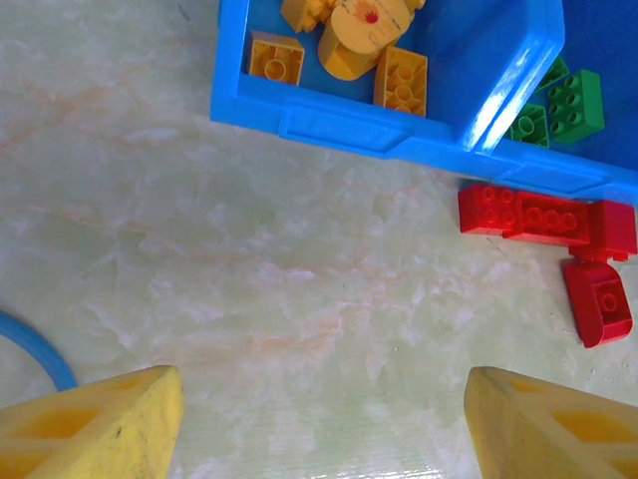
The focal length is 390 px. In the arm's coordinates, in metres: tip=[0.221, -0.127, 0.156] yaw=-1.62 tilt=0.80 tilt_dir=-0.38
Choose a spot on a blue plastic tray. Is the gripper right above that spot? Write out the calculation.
Blue plastic tray: at (490, 49)
Where the gripper would land: (246, 345)
Gap right in the image ≈ 0.114 m
Gap up in the image ≈ 0.161 m
Image right, in the arm's axes = (cos(yaw), sin(yaw)) = (cos(-1.62), sin(-1.62)) = (-0.049, -0.999)
Image up, in the arm's axes = (-sin(yaw), cos(yaw)) = (0.999, -0.049)
Move = gap right × image right + gap up × image up = 0.114 × (-0.049, -0.999) + 0.161 × (0.999, -0.049) = (0.155, -0.122) m
Goal = tip + move = (0.221, -0.127) + (0.155, -0.122) = (0.376, -0.249) m
Length of the move = √(0.155² + (-0.122)²) = 0.197 m
Lined up (within 0.02 m)? 0.197 ≥ 0.02, so no
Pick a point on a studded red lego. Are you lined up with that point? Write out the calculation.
Studded red lego: at (603, 318)
Where the gripper would land: (246, 345)
Gap right in the image ≈ 0.259 m
Gap up in the image ≈ 0.020 m
Image right, in the arm's axes = (cos(yaw), sin(yaw)) = (cos(-1.62), sin(-1.62)) = (-0.049, -0.999)
Image up, in the arm's axes = (-sin(yaw), cos(yaw)) = (0.999, -0.049)
Move = gap right × image right + gap up × image up = 0.259 × (-0.049, -0.999) + 0.020 × (0.999, -0.049) = (0.007, -0.260) m
Goal = tip + move = (0.221, -0.127) + (0.007, -0.260) = (0.228, -0.387) m
Length of the move = √(0.007² + (-0.260)²) = 0.260 m
Lined up (within 0.02 m)? 0.260 ≥ 0.02, so no
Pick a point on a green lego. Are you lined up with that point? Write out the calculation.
Green lego: at (576, 117)
Where the gripper would land: (246, 345)
Gap right in the image ≈ 0.242 m
Gap up in the image ≈ 0.173 m
Image right, in the arm's axes = (cos(yaw), sin(yaw)) = (cos(-1.62), sin(-1.62)) = (-0.049, -0.999)
Image up, in the arm's axes = (-sin(yaw), cos(yaw)) = (0.999, -0.049)
Move = gap right × image right + gap up × image up = 0.242 × (-0.049, -0.999) + 0.173 × (0.999, -0.049) = (0.161, -0.250) m
Goal = tip + move = (0.221, -0.127) + (0.161, -0.250) = (0.382, -0.377) m
Length of the move = √(0.161² + (-0.250)²) = 0.297 m
Lined up (within 0.02 m)? 0.297 ≥ 0.02, so no
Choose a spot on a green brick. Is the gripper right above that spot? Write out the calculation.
Green brick: at (559, 70)
Where the gripper would land: (246, 345)
Gap right in the image ≈ 0.239 m
Gap up in the image ≈ 0.219 m
Image right, in the arm's axes = (cos(yaw), sin(yaw)) = (cos(-1.62), sin(-1.62)) = (-0.049, -0.999)
Image up, in the arm's axes = (-sin(yaw), cos(yaw)) = (0.999, -0.049)
Move = gap right × image right + gap up × image up = 0.239 × (-0.049, -0.999) + 0.219 × (0.999, -0.049) = (0.207, -0.249) m
Goal = tip + move = (0.221, -0.127) + (0.207, -0.249) = (0.428, -0.376) m
Length of the move = √(0.207² + (-0.249)²) = 0.324 m
Lined up (within 0.02 m)? 0.324 ≥ 0.02, so no
